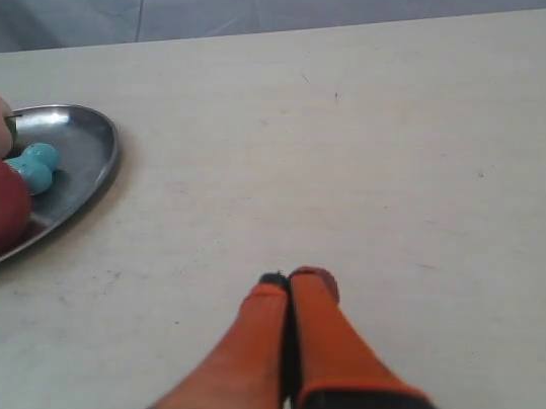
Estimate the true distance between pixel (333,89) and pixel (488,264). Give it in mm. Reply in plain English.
The actual distance between pixel (333,89) and pixel (488,264) is close to 274 mm.
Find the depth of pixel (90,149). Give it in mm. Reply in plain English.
The distance from the camera to pixel (90,149) is 509 mm.
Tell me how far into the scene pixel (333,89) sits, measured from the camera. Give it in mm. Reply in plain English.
The scene depth at pixel (333,89) is 528 mm.
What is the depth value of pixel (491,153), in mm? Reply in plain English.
The camera is separated from pixel (491,153) by 401 mm.
